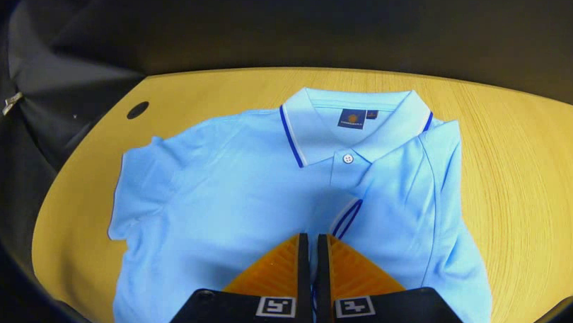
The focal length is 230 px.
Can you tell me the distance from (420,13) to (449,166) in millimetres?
196

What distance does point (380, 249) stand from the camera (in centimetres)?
13.9

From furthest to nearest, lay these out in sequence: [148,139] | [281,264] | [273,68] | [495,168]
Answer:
1. [273,68]
2. [148,139]
3. [495,168]
4. [281,264]

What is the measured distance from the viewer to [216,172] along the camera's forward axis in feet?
0.72

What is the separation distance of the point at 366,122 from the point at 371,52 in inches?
4.83

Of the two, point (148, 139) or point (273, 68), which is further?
point (273, 68)

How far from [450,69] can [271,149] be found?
0.28 metres

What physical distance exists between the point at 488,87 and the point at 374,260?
1.064 feet

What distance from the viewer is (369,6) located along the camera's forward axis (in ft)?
0.61

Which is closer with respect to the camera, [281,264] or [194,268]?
[281,264]

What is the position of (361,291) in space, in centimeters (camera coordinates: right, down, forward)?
(2.9, 6.5, 7.9)

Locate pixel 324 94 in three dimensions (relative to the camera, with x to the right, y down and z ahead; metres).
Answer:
(0.047, -0.095, 0.270)

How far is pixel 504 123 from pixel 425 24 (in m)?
0.17

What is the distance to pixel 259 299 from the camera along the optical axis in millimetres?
73

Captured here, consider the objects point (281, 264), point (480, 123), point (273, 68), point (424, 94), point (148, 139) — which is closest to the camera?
point (281, 264)

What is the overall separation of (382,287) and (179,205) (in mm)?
186

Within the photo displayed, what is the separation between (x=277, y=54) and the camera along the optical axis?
31.0 centimetres

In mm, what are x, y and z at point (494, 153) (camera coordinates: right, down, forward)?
(212, -1, 161)

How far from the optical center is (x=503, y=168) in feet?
0.48

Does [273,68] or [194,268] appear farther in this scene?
[273,68]

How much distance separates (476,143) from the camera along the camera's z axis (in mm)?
175

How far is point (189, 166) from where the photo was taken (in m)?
0.23

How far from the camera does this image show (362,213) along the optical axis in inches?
6.44
